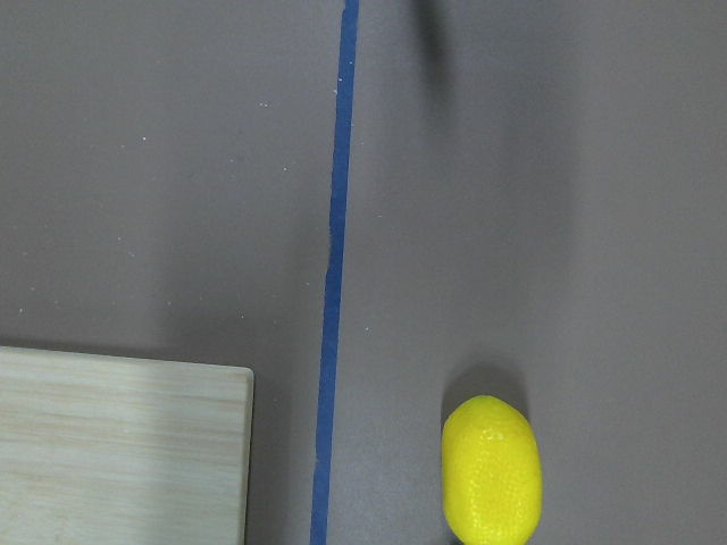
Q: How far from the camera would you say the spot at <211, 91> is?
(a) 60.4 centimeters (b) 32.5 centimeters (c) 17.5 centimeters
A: (b) 32.5 centimeters
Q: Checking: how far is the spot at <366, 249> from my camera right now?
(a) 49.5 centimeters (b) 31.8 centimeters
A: (b) 31.8 centimeters
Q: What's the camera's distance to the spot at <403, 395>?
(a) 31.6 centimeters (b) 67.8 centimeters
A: (a) 31.6 centimeters
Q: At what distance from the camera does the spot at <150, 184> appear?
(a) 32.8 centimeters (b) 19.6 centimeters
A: (a) 32.8 centimeters
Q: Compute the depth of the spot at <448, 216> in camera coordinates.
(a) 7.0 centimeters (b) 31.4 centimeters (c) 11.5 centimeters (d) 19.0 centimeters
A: (b) 31.4 centimeters
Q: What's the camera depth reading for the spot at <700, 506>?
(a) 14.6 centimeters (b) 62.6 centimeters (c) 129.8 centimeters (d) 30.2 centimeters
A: (d) 30.2 centimeters
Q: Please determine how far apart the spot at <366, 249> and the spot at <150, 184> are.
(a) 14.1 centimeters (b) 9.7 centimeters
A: (a) 14.1 centimeters
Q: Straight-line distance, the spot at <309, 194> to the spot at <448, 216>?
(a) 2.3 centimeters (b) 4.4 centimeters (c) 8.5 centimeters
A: (c) 8.5 centimeters
